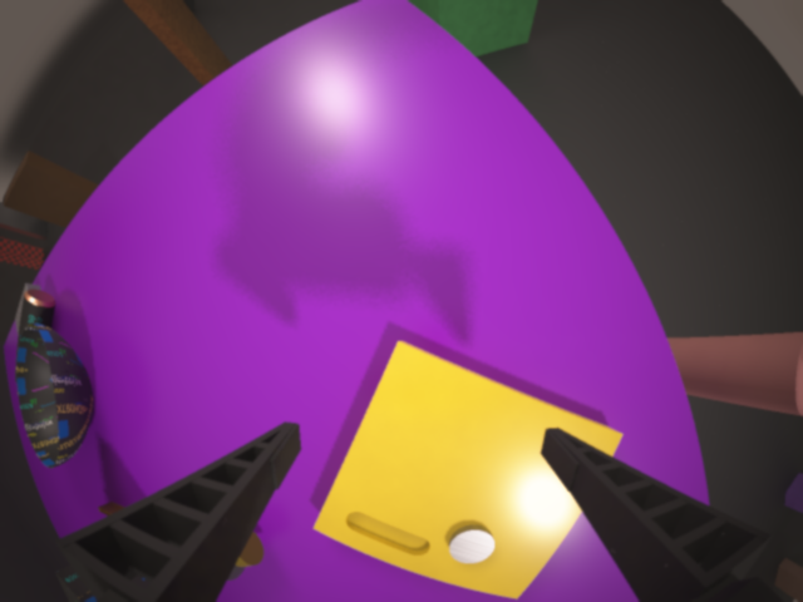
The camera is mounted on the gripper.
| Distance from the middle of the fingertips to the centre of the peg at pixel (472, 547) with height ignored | 0.09 m |
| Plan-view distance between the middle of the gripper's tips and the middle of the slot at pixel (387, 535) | 0.09 m |
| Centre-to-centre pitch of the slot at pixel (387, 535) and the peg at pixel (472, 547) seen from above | 0.05 m |
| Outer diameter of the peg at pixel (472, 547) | 0.03 m |
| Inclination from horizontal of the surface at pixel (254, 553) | 90 deg |
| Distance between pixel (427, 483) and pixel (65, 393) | 0.32 m |
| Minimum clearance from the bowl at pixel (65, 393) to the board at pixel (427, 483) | 0.25 m |
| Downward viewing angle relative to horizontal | 81 deg |
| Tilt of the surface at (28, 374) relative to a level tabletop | 76 deg |
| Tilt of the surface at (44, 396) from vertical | 32 deg |
